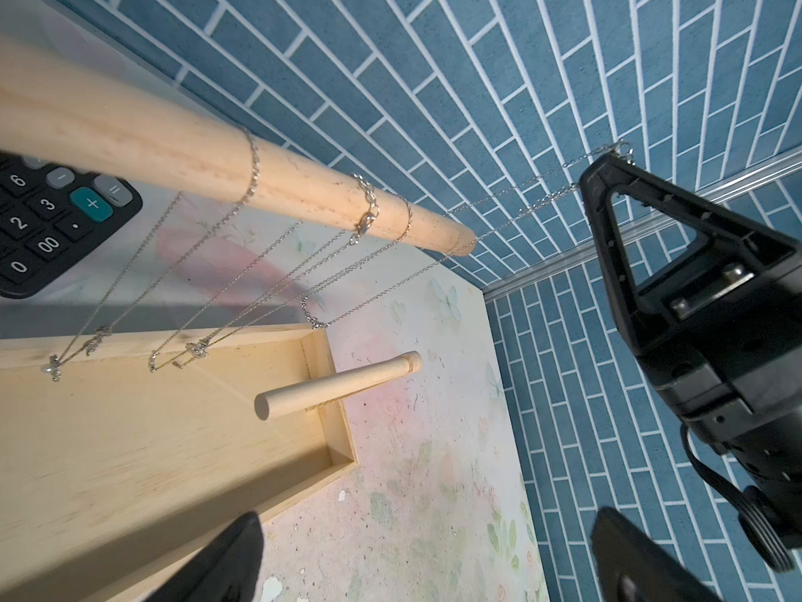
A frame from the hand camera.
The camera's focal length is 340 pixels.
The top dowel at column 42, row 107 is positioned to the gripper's left.
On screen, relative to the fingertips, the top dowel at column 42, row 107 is higher.
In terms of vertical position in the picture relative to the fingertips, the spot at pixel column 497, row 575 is further down.
